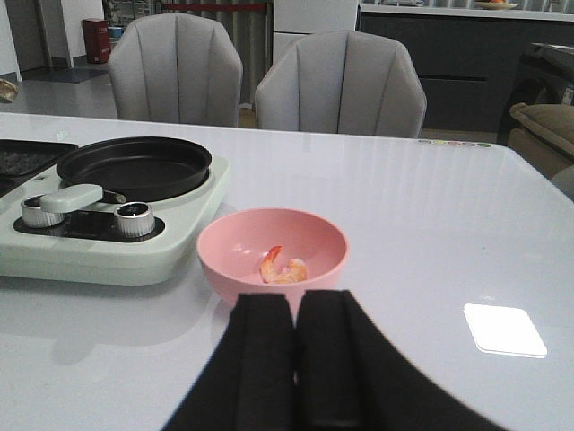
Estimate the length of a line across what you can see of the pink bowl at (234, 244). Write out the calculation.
Physical size ≈ 12.0 cm
Opposite edges: (198, 248), (342, 268)
Apparent size = sqrt((342 - 198)^2 + (268 - 248)^2) = 145 px
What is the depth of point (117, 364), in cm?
33.4
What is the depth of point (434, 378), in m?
0.333
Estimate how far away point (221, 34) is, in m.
1.694
